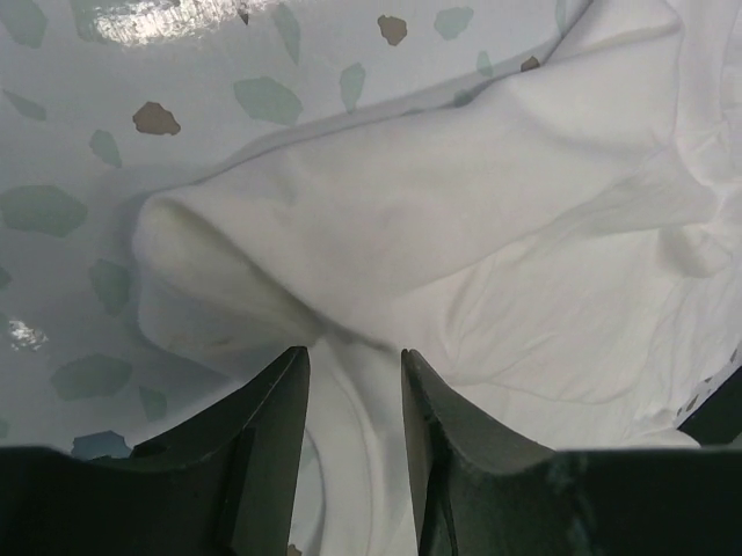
**how much left or right till im lined up with the white cloth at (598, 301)**
I need to move sideways to line up with the white cloth, and the move is 13.6 cm right.

**Measured only along the gripper's pointing direction, how far away from the fingertips is the white cloth?**
The forward distance from the fingertips along the approach axis to the white cloth is 8.3 cm.

